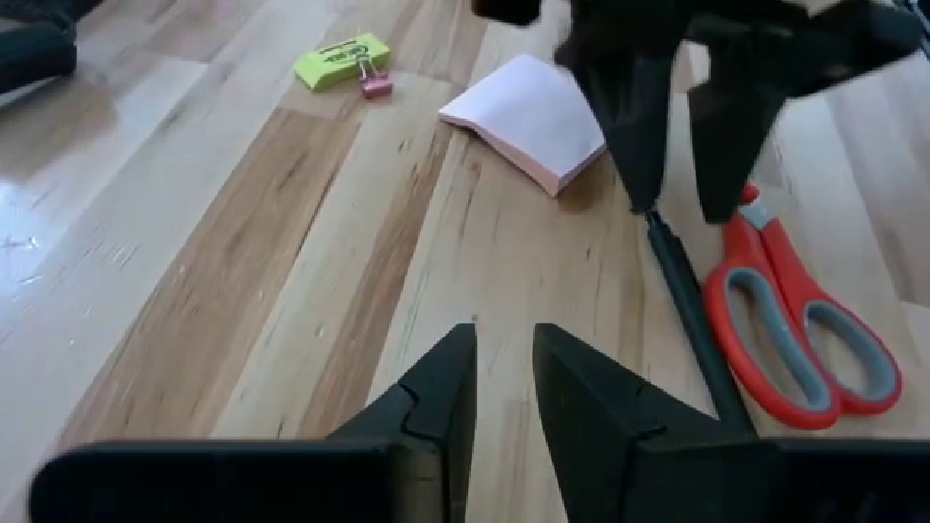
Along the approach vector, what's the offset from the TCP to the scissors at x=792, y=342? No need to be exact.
Something like 3 inches.
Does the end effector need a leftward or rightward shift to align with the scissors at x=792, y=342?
Right, that's it.
